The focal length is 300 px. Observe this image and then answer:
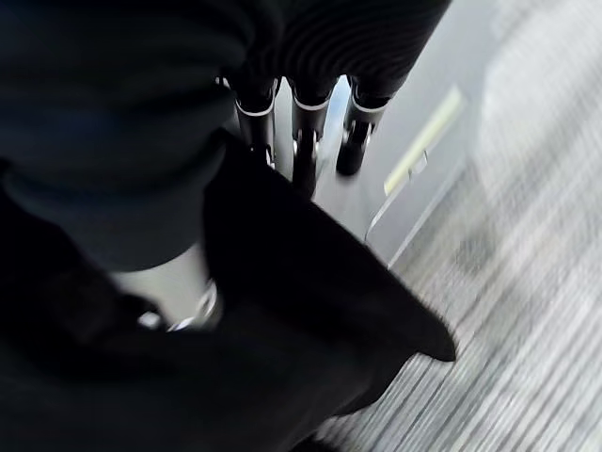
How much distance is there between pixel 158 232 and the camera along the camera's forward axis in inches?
3.04

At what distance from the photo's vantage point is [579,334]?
0.721 feet

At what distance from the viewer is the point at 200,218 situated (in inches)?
3.45

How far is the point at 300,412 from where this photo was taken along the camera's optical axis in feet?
0.520

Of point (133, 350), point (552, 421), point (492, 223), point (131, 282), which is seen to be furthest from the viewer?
point (492, 223)

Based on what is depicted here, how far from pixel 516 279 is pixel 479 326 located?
0.051m

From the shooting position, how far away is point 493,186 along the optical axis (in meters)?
0.285

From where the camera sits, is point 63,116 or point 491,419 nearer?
point 63,116

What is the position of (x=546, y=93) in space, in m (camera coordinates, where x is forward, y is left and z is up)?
(0.289, -0.258, 0.146)

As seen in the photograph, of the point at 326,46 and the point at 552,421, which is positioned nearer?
the point at 326,46

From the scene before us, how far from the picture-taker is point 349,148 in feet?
0.534

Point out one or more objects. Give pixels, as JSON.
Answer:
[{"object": "washer", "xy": [414, 141]}]

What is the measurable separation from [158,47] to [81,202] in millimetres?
37

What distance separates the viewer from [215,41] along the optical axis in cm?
5.0

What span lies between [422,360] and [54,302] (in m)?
0.274

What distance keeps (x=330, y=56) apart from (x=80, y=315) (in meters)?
0.116

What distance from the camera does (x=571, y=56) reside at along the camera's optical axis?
289mm

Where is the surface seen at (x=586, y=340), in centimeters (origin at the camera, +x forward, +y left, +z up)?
(21.7, -22.5, -7.5)
